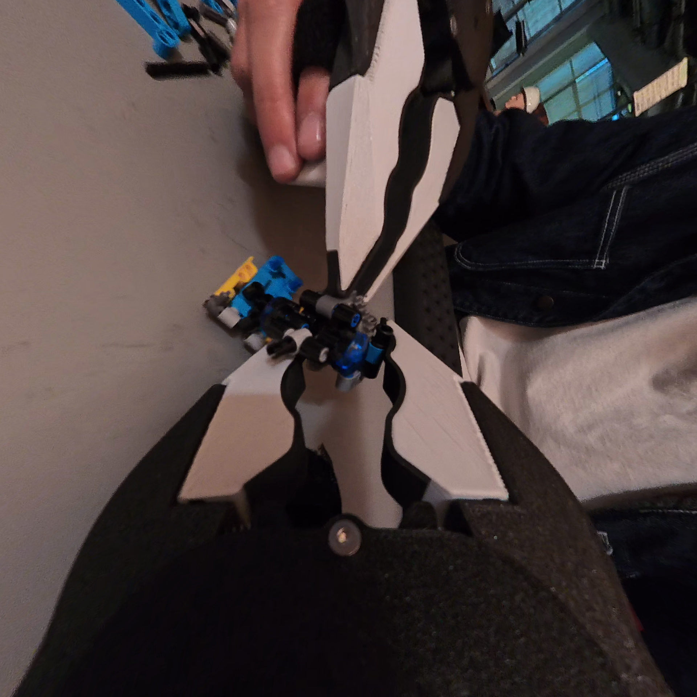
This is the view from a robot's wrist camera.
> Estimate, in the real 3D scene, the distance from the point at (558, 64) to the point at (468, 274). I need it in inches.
261.1 in
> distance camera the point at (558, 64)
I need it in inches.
176.0 in
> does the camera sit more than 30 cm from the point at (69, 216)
no
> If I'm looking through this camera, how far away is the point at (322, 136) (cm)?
10.7 cm
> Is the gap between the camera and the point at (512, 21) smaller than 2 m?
no
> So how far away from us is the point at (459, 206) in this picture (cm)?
37.1 cm
